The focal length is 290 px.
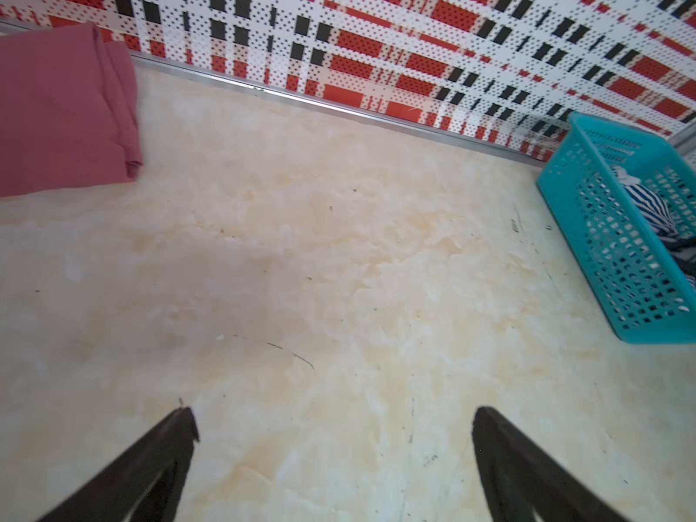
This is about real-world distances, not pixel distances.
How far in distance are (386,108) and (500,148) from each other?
0.809 feet

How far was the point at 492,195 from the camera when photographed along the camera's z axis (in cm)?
48.4

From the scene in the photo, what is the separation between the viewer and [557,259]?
46.7 cm

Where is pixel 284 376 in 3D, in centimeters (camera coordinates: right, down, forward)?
(-5.7, 9.4, 25.4)

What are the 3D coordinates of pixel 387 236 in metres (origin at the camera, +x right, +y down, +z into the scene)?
(0.048, -0.029, 0.368)

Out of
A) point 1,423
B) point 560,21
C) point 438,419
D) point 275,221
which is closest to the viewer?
point 1,423

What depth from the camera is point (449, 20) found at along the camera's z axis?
412 mm

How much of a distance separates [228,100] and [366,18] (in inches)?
8.39

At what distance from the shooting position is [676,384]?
42.9 cm

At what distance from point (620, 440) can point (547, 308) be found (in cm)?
14.9

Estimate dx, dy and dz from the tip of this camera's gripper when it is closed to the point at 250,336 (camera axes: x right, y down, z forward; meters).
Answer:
(-0.082, 0.013, 0.163)

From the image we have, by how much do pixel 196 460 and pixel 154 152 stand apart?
0.285 m

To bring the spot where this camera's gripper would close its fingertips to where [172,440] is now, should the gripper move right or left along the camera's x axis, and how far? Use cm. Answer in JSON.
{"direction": "left", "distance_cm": 4.8}

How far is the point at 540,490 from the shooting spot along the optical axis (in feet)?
0.220

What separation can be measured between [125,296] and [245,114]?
0.261 meters

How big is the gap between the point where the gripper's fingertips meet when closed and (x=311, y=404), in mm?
172

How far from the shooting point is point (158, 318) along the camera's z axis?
0.782ft

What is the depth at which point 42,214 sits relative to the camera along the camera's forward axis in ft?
0.787

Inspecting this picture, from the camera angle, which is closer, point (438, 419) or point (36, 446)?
point (36, 446)

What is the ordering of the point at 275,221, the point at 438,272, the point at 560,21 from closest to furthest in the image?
the point at 275,221 → the point at 438,272 → the point at 560,21

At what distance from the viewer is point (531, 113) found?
553 mm

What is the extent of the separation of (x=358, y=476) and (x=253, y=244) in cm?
21.8

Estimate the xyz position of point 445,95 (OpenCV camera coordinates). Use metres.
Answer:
(0.164, -0.264, 0.507)

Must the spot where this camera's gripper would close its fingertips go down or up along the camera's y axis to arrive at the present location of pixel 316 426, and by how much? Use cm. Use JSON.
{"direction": "down", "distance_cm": 8.1}

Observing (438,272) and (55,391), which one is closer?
(55,391)

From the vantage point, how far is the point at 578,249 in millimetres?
476
